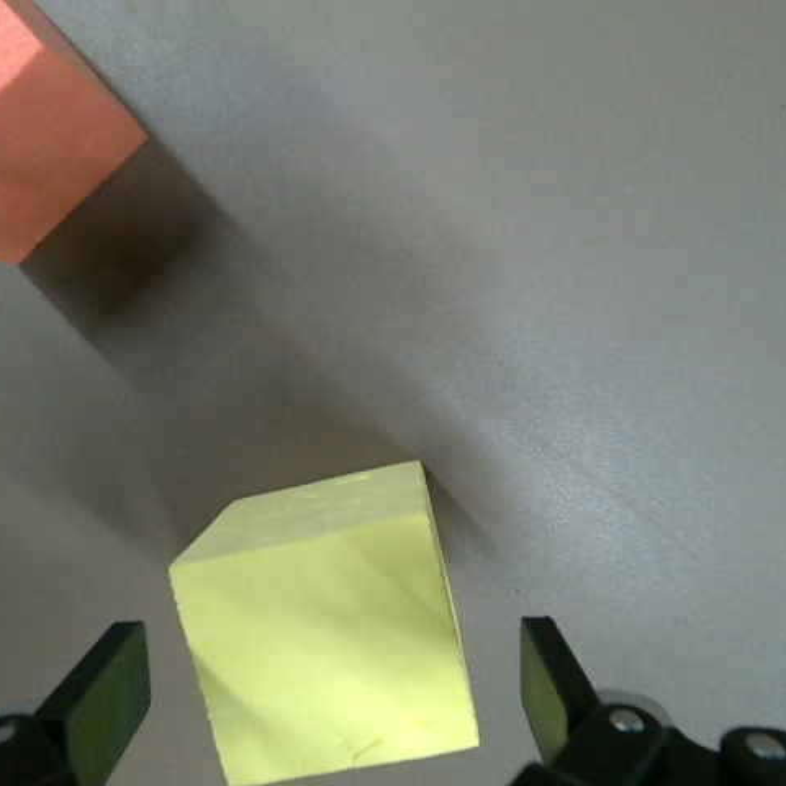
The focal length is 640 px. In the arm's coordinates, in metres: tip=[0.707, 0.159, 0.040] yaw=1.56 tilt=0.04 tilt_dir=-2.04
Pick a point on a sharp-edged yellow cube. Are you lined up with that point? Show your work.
Sharp-edged yellow cube: at (313, 590)
Going straight down, the gripper lands at: (335, 626)
Gap right in the picture ~ -0.003 m
Gap up in the picture ~ 0.016 m
Picture right, in the arm's axes = (cos(yaw), sin(yaw)) = (cos(1.56), sin(1.56)) = (0.011, 1.000)
Picture up, in the arm's axes = (-sin(yaw), cos(yaw)) = (-1.000, 0.011)
Move = gap right * picture right + gap up * picture up = -0.003 * (0.011, 1.000) + 0.016 * (-1.000, 0.011) = (-0.016, -0.003) m
New position = tip + move = (0.707, 0.159) + (-0.016, -0.003) = (0.691, 0.156) m
Length of the move = sqrt((-0.016)**2 + (-0.003)**2) = 0.016 m
Lined up (within 0.02 m)? 0.016 < 0.02, so yes
